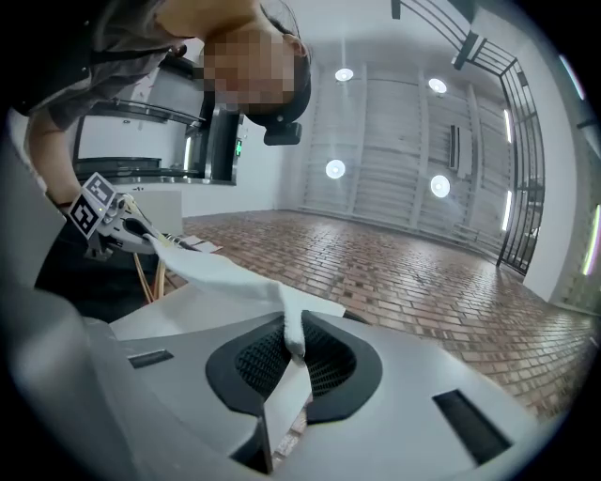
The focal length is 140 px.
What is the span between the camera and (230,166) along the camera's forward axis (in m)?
2.387

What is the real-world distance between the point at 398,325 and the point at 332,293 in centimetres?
32.2

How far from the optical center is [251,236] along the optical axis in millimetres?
1341

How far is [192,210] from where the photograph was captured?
6.384 feet

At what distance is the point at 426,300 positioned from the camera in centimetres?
60.7

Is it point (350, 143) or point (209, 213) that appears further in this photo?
point (350, 143)

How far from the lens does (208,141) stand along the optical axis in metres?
1.787

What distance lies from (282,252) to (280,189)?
11.240 ft

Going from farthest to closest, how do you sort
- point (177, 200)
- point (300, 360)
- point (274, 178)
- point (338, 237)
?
point (274, 178) → point (338, 237) → point (177, 200) → point (300, 360)

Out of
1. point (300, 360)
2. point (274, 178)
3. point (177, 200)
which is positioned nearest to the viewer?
point (300, 360)

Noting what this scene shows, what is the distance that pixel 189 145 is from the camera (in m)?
1.694

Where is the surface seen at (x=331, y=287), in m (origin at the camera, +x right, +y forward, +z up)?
(0.160, 0.690, -0.244)

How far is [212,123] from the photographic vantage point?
170.8 cm

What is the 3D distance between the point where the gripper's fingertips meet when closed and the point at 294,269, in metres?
0.738

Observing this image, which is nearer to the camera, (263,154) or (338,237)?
(338,237)

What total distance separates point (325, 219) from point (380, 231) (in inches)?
47.95

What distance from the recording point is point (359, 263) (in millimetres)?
1017

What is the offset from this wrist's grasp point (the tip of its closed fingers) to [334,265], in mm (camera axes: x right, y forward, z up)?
(242, 840, -122)

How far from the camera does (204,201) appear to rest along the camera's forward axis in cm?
209.6

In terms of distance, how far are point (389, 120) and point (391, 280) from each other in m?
5.001

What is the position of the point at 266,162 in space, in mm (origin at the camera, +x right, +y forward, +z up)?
(-854, 3237, 1922)

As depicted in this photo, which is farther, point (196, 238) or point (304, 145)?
point (304, 145)

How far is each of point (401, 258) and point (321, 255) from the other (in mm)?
846

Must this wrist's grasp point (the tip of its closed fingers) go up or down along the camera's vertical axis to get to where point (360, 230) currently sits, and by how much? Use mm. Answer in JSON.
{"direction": "up", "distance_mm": 218}

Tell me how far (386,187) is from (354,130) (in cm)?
204.5

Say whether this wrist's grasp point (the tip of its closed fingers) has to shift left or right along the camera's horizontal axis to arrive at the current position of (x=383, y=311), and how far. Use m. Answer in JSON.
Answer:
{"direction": "right", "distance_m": 0.377}

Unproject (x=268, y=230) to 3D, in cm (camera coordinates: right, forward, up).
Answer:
(-37.4, 161.0, 10.7)
